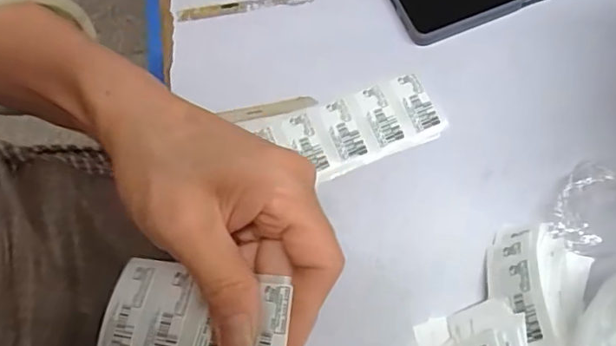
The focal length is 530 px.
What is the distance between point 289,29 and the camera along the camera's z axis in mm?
380

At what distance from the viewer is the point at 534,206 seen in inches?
12.05

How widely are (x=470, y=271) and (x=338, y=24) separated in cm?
19.5

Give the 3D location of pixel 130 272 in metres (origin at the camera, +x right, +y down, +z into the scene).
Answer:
(-0.078, 0.045, 0.262)

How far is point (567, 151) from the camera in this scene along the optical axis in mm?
314

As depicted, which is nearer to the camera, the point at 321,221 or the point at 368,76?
the point at 321,221

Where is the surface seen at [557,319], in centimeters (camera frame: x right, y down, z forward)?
(12.8, 7.5, 25.4)

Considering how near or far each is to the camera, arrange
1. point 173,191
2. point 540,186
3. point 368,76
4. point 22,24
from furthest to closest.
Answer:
point 368,76, point 540,186, point 22,24, point 173,191

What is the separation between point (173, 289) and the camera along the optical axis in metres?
0.244

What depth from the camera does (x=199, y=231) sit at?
0.211 m

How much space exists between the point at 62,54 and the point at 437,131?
208mm

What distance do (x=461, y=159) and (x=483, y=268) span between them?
0.070 meters

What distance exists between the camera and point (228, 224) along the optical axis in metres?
0.216

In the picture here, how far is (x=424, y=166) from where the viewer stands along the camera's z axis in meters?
0.325

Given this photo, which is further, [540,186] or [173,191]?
[540,186]

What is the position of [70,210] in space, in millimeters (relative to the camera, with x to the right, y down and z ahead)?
(-154, 24, 388)

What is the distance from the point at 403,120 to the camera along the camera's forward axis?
1.096 ft

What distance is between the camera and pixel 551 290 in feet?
0.860

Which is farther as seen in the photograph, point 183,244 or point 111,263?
point 111,263

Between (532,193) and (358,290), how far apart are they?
12.2cm

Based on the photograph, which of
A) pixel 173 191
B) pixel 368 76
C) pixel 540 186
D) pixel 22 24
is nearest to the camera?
pixel 173 191

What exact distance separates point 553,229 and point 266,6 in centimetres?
24.7

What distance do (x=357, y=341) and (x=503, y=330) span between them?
81 millimetres
